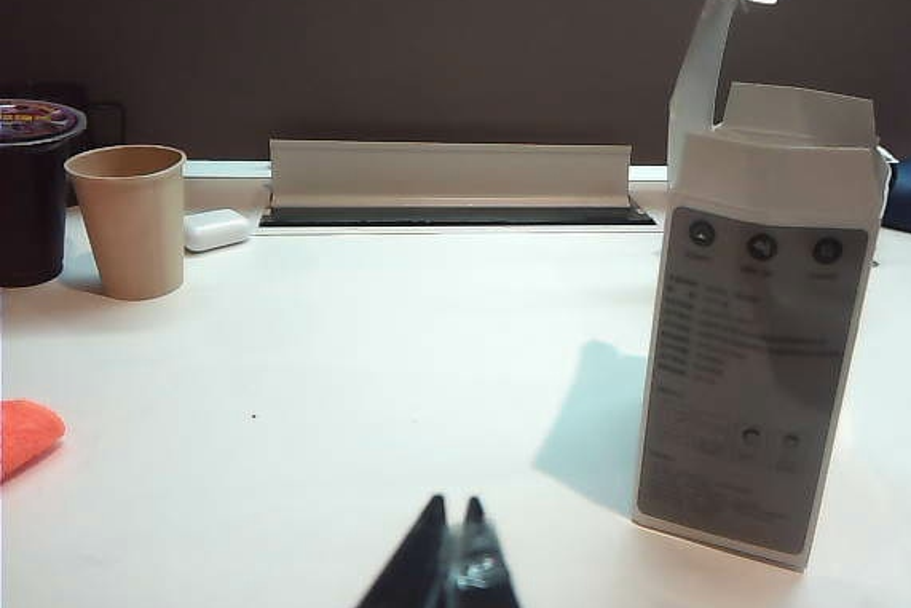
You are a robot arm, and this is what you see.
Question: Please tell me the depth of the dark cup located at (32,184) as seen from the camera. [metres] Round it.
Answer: 0.48 metres

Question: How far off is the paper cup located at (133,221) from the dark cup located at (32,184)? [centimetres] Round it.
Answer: 7 centimetres

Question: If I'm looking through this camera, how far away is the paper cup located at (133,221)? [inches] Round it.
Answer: 19 inches

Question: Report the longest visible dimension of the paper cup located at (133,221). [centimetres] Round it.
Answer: 11 centimetres

